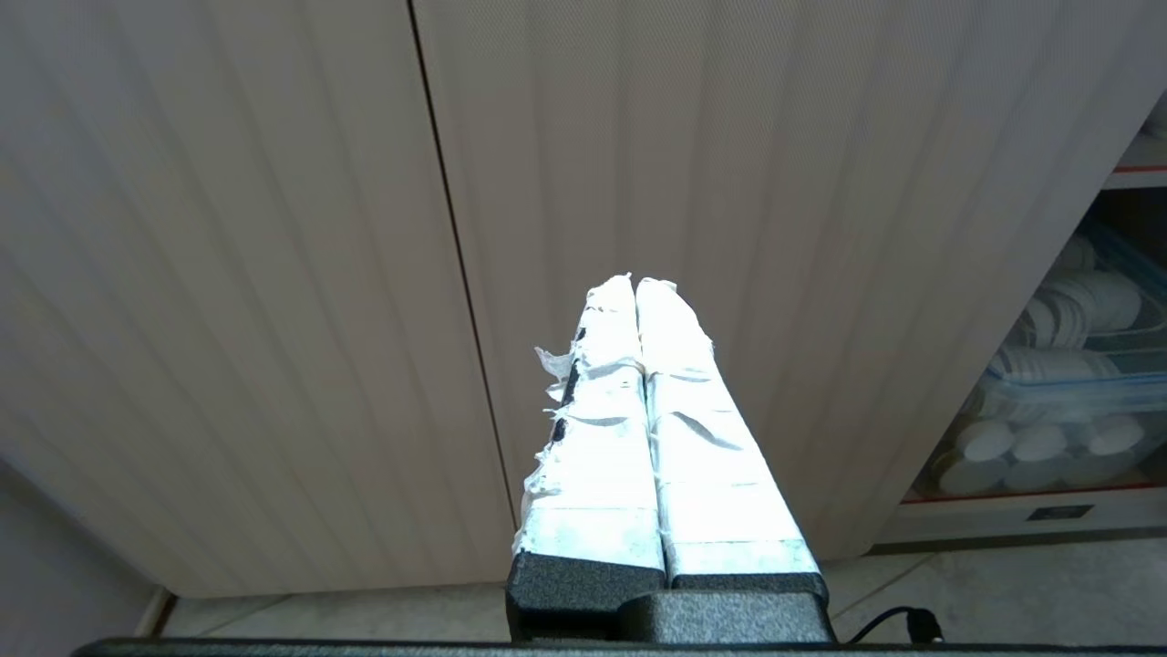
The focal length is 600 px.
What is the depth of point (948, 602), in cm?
74.3
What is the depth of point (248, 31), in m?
0.29
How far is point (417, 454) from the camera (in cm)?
53.3
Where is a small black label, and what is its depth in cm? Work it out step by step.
Pixel: (1051, 512)
Edge pixels: (1031, 514), (1087, 511)
Span in pixels = sqrt((1087 - 1031)^2 + (514 - 511)^2) = 56 px
Physical span: about 6.6 cm
Depth = focal length * physical span / span in pixels = 600 * 6.6 / 56 = 70.7 cm
